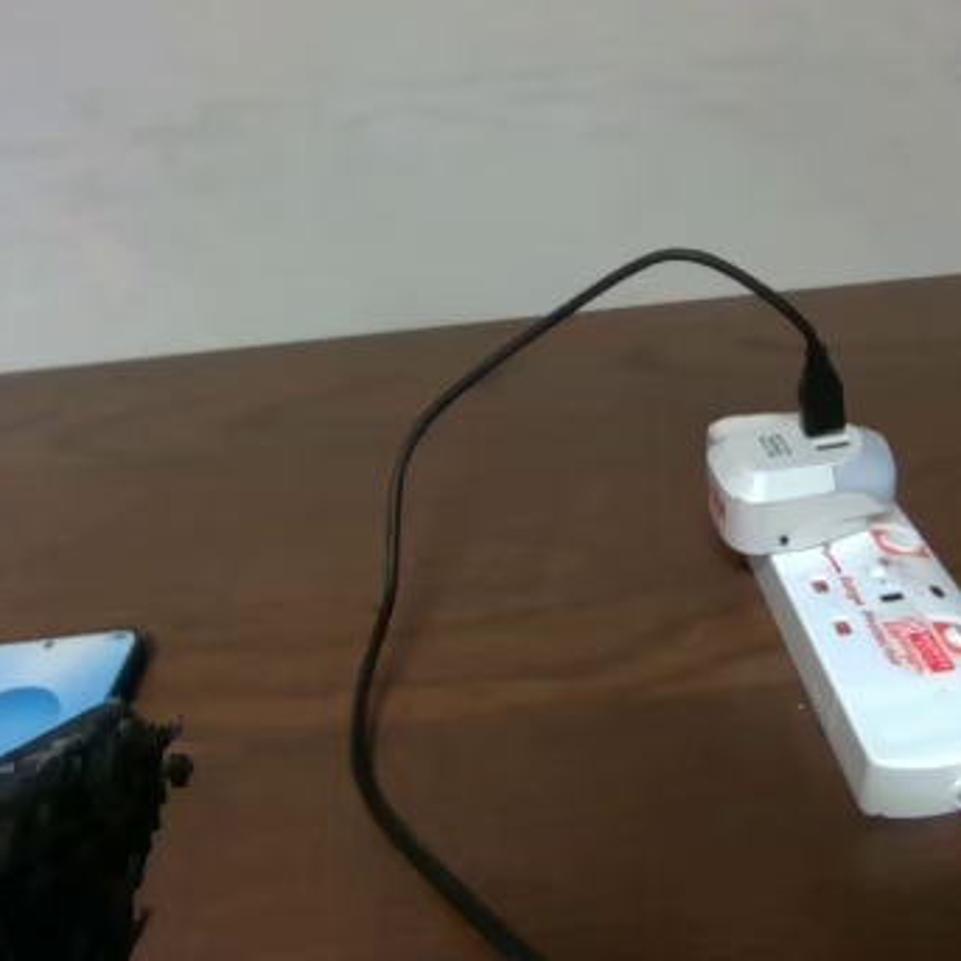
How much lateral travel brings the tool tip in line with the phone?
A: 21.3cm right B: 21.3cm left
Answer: B: 21.3cm left
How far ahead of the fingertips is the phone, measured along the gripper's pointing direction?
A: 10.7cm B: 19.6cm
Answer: B: 19.6cm
